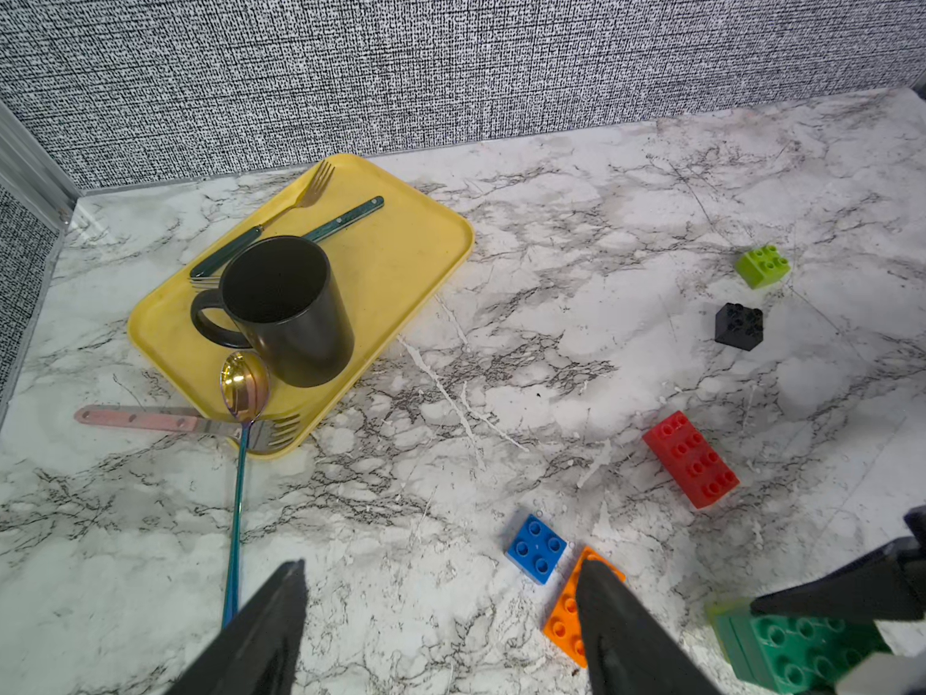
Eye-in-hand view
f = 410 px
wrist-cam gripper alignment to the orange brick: 8.4 centimetres right and 19.1 centimetres down
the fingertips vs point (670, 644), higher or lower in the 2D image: higher
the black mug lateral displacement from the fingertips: 13.3 centimetres left
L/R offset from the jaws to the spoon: 15.2 centimetres left
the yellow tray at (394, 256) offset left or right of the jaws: 4.1 centimetres left
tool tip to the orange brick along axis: 10.2 centimetres
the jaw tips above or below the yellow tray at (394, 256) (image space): below
